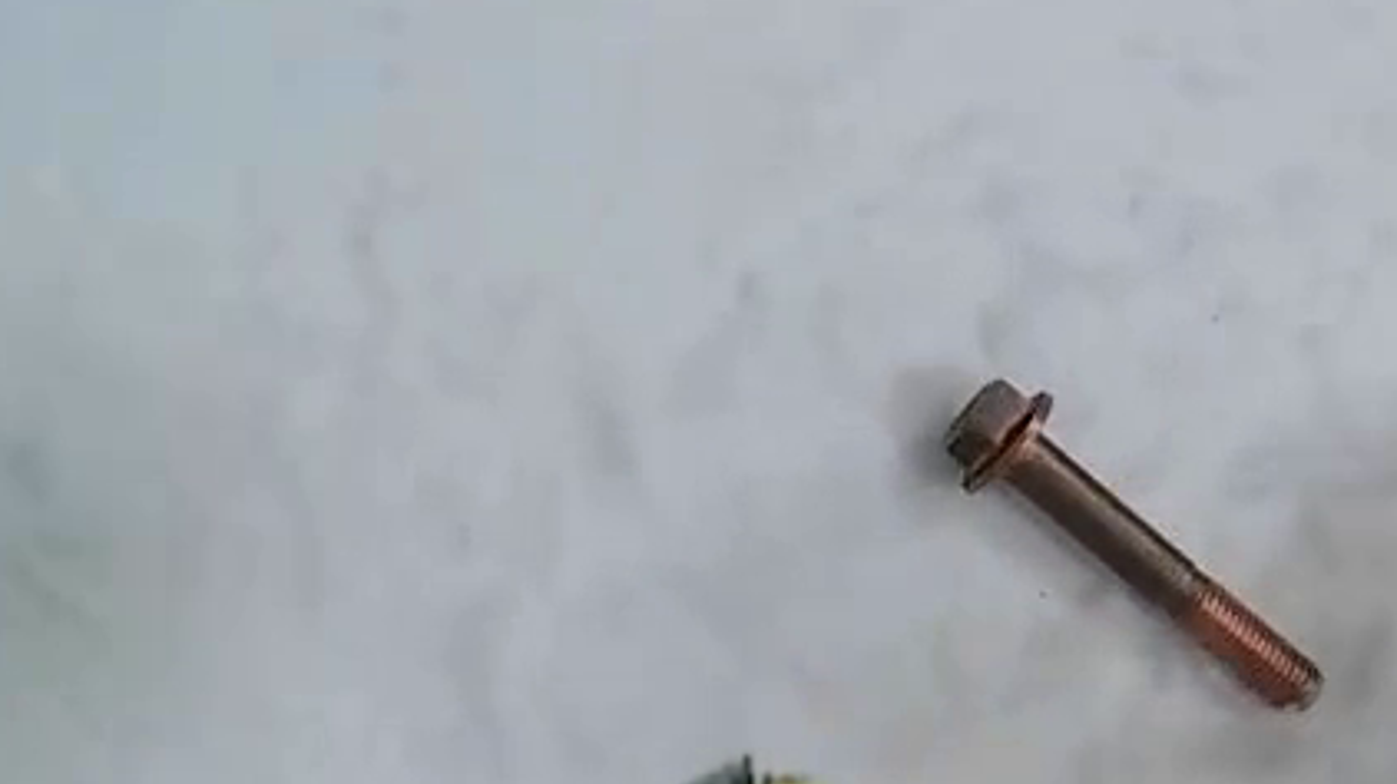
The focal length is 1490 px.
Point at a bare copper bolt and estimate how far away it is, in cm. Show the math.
Position in the image: (998, 441)
Edges: (969, 404), (1258, 696)
Span in pixels = √((1258 - 969)² + (696 - 404)²) = 411 px
Real span ≈ 7.1 cm
Depth = focal length · real span / span in pixels = 1490 · 7.1 / 411 = 25.7 cm
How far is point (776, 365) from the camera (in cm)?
25.1
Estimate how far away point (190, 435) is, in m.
0.234
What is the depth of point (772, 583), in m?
0.244
